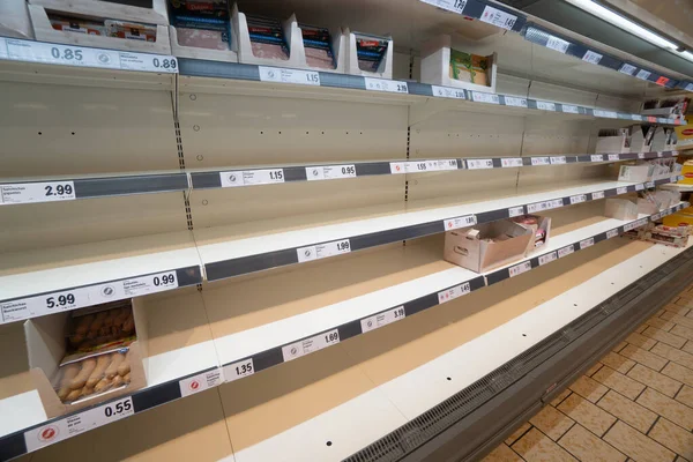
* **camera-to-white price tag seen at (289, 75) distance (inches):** 37
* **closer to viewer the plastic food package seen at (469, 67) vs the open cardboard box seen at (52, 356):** open cardboard box
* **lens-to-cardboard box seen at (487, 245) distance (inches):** 55
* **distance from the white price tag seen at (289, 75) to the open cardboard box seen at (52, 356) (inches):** 34
